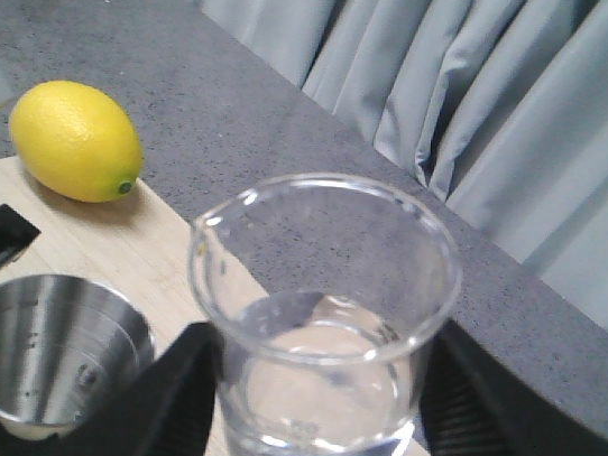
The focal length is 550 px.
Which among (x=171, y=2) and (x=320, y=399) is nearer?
(x=320, y=399)

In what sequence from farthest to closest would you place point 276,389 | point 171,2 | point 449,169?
point 171,2
point 449,169
point 276,389

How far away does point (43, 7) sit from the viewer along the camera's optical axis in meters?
0.554

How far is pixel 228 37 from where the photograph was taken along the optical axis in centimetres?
71.1

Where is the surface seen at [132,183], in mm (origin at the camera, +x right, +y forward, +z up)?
(-102, 331, 27)

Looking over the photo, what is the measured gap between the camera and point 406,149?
0.631 meters

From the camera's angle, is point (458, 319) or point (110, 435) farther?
point (458, 319)

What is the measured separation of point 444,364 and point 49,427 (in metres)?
0.099

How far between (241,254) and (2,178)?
0.896ft

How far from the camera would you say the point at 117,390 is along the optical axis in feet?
0.529

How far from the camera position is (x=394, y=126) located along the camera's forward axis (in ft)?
2.103

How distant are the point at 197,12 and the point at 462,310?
1.703 ft

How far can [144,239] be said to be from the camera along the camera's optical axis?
13.67 inches

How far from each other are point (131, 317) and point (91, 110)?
0.640 feet

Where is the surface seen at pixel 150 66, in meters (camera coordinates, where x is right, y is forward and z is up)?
(-0.156, 0.563, 0.165)

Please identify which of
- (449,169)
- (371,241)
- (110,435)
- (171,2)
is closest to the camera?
(110,435)

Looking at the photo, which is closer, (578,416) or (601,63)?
(578,416)

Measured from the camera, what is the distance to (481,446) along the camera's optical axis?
0.082 metres

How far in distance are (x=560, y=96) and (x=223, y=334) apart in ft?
1.688

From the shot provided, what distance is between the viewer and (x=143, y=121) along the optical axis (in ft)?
1.572

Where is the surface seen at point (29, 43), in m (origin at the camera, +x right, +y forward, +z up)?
(-0.242, 0.493, 0.164)

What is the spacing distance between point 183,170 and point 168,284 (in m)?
0.150

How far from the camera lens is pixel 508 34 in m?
0.522
